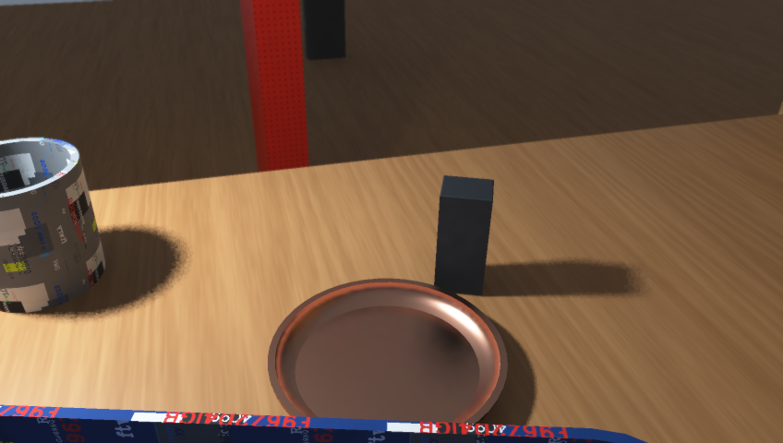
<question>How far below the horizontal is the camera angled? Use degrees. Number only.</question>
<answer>32</answer>
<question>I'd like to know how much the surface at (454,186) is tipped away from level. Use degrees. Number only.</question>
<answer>0</answer>
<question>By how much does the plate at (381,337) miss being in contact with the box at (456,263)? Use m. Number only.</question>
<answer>0.01</answer>
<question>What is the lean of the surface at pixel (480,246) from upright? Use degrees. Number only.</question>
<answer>0</answer>
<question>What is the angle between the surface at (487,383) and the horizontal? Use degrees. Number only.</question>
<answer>31</answer>
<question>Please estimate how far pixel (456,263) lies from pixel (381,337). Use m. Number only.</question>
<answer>0.07</answer>
